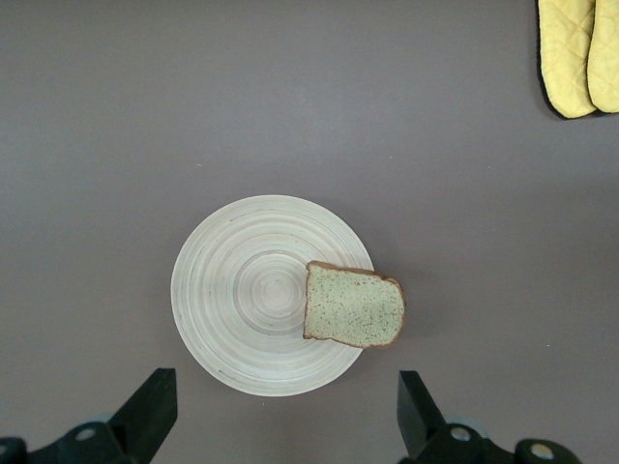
<question>Please tell me the depth of the spot at (443, 319) as seen from the camera. Roughly is fine. Say it as you would aloud.</question>
<answer>Fifty-seven centimetres</answer>
<question>Can you tell how far the spot at (483, 321) is from the camera? Roughly is fine. Say it as you would aloud.</question>
<answer>Fifty-seven centimetres</answer>
<question>Given 100 centimetres, is the spot at (204, 390) nearer the camera than that? Return a boolean.</question>
<answer>True</answer>
<question>Range to the spot at (24, 235)? Roughly is fine. Say it as you would aloud.</question>
<answer>Fifty-six centimetres</answer>
<question>Tell me how far into the scene the spot at (240, 443) sits, measured from the camera. Roughly is fine. Say it as you would aloud.</question>
<answer>Sixty centimetres</answer>
<question>How far does the spot at (240, 443) sit from the spot at (443, 319)? Roughly is fine. Say it as you would aloud.</question>
<answer>Thirty-eight centimetres</answer>
